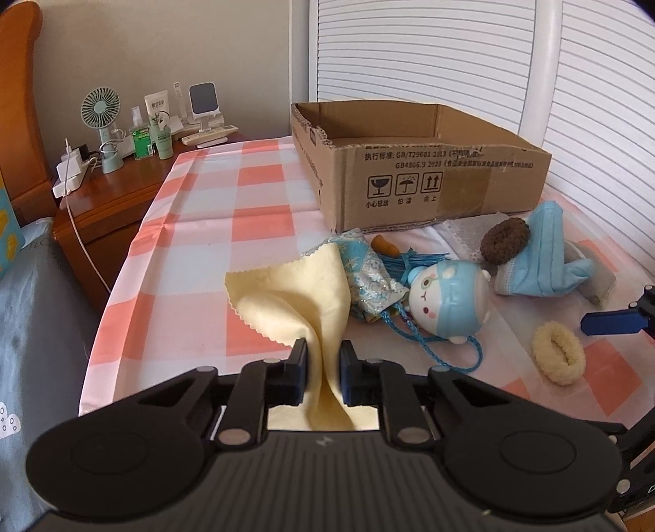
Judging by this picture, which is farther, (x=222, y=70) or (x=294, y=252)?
(x=222, y=70)

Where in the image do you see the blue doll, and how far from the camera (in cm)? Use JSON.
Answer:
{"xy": [448, 303], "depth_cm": 15.2}

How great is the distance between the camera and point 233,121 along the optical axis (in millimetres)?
892

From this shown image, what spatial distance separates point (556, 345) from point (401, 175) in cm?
17.6

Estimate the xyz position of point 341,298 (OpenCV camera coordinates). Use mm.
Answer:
(10, 13, 166)

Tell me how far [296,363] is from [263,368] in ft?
0.054

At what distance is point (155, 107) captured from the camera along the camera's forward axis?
1.663ft

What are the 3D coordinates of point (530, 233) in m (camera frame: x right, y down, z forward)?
(0.161, -0.033, 0.197)

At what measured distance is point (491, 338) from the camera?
0.572ft

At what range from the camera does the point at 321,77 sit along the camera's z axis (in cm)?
86.2

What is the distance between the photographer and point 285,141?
0.451m

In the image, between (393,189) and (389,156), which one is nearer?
(389,156)

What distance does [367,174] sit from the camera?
222 millimetres

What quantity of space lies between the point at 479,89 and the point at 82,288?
92.6 cm

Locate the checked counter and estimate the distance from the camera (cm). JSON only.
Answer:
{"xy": [262, 180], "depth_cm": 34.4}

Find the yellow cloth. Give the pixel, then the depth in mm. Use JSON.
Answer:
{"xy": [286, 298], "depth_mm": 172}

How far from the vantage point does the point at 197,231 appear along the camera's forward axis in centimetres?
26.0

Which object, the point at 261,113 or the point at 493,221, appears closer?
the point at 493,221

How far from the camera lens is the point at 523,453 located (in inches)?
1.81

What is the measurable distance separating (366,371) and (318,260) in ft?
0.320
